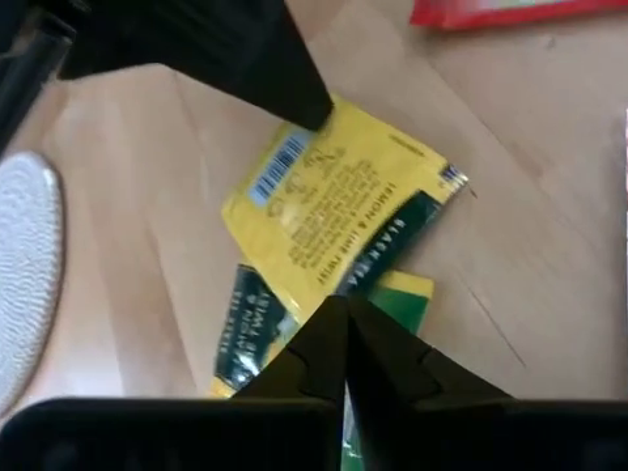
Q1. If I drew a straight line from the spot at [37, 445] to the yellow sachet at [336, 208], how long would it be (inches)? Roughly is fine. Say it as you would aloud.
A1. Four inches

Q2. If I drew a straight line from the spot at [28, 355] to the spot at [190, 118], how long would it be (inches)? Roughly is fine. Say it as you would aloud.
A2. Seven inches

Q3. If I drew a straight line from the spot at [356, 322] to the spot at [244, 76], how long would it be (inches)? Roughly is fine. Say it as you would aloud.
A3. Three inches

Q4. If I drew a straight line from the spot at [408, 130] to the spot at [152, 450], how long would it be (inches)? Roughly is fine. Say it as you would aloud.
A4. Five inches

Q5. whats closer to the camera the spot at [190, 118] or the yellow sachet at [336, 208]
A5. The yellow sachet at [336, 208]

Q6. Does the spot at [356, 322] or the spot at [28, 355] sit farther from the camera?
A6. The spot at [28, 355]

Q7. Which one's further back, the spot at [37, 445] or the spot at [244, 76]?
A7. The spot at [244, 76]

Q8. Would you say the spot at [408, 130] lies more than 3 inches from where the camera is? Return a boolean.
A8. True

